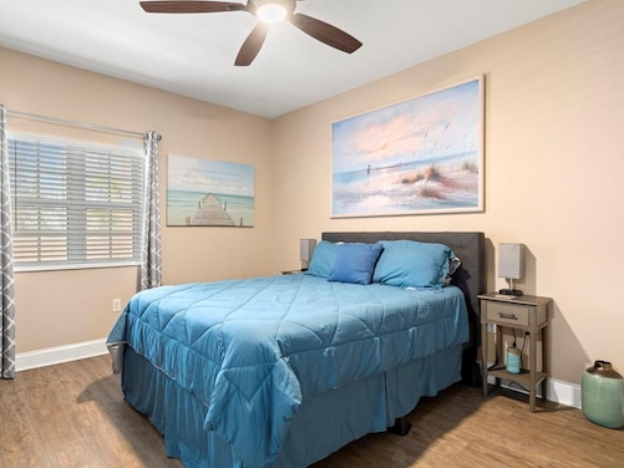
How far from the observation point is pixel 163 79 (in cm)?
360

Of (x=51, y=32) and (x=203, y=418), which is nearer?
(x=203, y=418)

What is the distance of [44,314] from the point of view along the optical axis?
306 cm

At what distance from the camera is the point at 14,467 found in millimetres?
1688

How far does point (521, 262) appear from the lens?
2.74 metres

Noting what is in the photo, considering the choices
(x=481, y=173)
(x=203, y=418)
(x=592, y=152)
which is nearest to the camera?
(x=203, y=418)

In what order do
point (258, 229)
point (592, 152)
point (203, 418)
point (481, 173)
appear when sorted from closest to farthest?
point (203, 418), point (592, 152), point (481, 173), point (258, 229)

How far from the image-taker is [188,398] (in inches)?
69.6

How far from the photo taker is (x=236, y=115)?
4586 millimetres

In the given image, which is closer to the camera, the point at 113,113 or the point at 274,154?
the point at 113,113

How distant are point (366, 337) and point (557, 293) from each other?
168 centimetres

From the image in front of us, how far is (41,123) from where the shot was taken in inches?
121

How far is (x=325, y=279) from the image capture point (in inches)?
134

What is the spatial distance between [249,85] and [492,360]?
136 inches

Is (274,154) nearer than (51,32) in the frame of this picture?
No

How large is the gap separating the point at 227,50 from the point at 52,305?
277 centimetres

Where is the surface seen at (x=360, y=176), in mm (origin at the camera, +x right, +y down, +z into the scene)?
(503, -616, 3921)

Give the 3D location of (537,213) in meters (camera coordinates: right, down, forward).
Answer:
(1.65, -0.15, 2.82)

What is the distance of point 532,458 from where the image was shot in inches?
78.1

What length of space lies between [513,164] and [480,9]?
1139 mm

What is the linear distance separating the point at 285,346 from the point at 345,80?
10.1ft

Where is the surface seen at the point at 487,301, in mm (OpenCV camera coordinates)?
(1263, 495, 2733)

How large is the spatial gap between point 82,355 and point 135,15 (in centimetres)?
297
